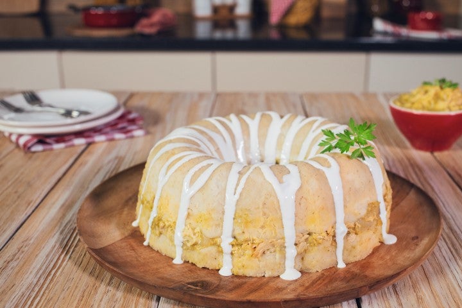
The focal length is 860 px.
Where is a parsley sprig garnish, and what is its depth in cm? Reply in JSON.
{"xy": [351, 140], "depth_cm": 93.0}
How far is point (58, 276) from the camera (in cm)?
88.5
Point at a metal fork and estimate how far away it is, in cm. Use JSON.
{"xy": [49, 107], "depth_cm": 129.1}
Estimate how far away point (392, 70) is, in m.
1.860
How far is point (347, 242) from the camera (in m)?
0.894
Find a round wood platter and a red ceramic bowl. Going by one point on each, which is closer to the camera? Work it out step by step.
Round wood platter: at (239, 289), depth: about 85.0 cm
Red ceramic bowl: at (432, 126), depth: about 115.8 cm
Comparison: 85.0 < 115.8
Closer: round wood platter
